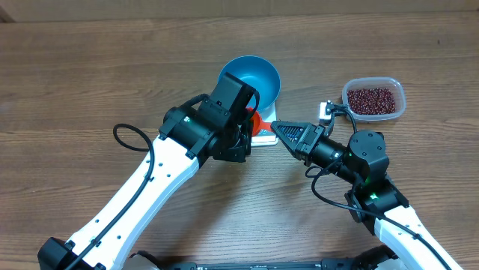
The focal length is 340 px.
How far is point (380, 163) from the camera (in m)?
0.541
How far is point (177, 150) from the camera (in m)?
0.451
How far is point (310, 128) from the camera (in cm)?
66.1
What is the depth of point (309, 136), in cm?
66.0
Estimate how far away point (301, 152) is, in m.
0.628
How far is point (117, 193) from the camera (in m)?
0.427
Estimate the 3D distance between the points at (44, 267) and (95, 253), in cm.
6.5
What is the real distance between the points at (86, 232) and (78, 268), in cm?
7.4
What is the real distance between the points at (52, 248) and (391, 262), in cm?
58.8
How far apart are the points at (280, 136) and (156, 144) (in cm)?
30.2
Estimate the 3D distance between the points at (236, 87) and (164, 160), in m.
0.155
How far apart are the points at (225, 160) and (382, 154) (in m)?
0.273
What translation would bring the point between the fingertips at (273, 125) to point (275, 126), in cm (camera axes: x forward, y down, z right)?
-0.6, 0.2, 0.4
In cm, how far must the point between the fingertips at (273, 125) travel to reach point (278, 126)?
1.2
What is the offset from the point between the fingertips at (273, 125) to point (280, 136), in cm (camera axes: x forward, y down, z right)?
-1.8, 2.2, 1.2
